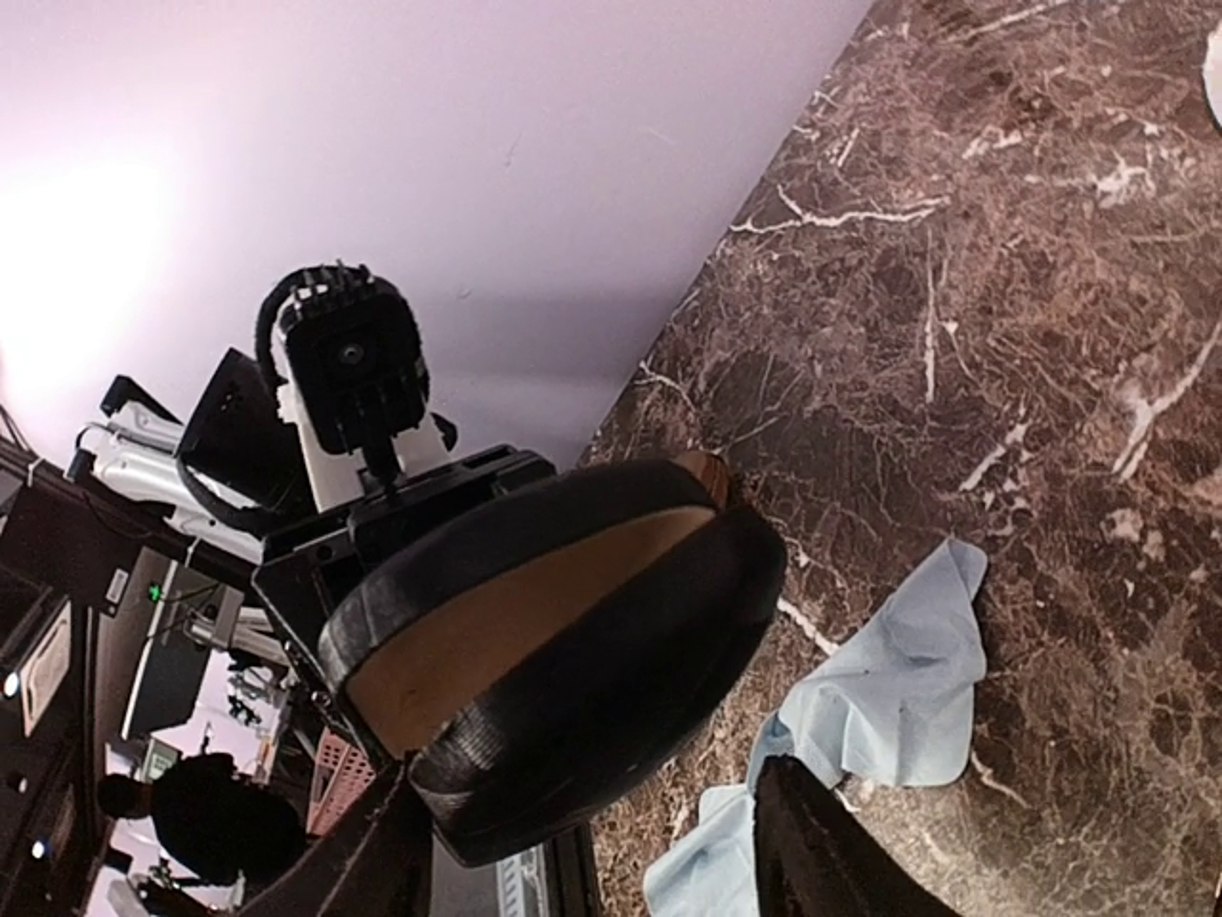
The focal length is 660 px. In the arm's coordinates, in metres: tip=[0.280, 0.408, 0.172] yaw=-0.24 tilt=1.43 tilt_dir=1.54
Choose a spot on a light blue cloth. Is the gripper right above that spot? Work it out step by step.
Light blue cloth: pixel (881, 715)
Where the gripper would land: (595, 793)
Offset right in the picture ~ -0.034 m (measured in the arm's xy plane; from this camera angle, the point appears right of the landing spot)
Offset up in the picture ~ 0.066 m
Picture right, in the arm's axes = (cos(yaw), sin(yaw)) = (cos(-0.24), sin(-0.24)) = (0.971, -0.238)
Picture up, in the arm's axes = (-sin(yaw), cos(yaw)) = (0.238, 0.971)
Move = offset right * picture right + offset up * picture up = -0.034 * (0.971, -0.238) + 0.066 * (0.238, 0.971) = (-0.017, 0.072) m
Goal = tip + move = (0.280, 0.408) + (-0.017, 0.072) = (0.263, 0.480) m
Distance to move = sqrt((-0.017)**2 + 0.072**2) = 0.074 m
Lined up (within 0.02 m)? 0.074 >= 0.02, so no
